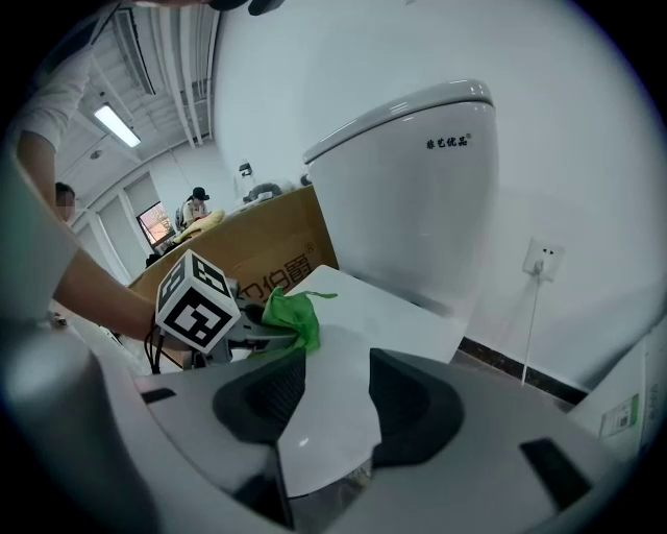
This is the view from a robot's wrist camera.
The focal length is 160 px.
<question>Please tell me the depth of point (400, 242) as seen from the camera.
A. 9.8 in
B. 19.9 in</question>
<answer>A</answer>
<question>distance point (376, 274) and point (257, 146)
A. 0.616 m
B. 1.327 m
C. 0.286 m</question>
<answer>B</answer>
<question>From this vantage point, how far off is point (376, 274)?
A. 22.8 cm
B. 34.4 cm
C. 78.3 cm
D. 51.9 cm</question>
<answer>B</answer>
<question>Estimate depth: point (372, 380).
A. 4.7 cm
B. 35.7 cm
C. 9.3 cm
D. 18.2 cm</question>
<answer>C</answer>
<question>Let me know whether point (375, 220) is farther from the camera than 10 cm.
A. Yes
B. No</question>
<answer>A</answer>
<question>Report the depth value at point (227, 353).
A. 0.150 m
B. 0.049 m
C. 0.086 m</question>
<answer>A</answer>
